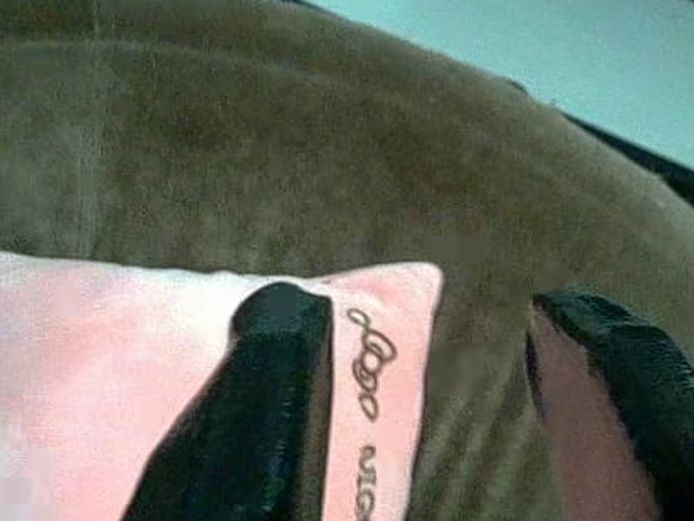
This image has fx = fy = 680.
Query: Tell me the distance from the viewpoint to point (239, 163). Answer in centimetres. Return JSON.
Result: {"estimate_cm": 41.2}
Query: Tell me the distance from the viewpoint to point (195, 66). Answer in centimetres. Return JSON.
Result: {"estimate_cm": 41.3}
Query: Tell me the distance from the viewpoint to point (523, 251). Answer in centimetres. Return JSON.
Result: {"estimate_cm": 43.4}
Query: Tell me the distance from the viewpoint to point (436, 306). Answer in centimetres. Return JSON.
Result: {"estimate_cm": 43.0}
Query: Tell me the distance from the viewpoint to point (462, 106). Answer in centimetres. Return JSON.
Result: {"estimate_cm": 44.1}
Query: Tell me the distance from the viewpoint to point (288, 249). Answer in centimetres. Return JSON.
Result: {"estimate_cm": 41.9}
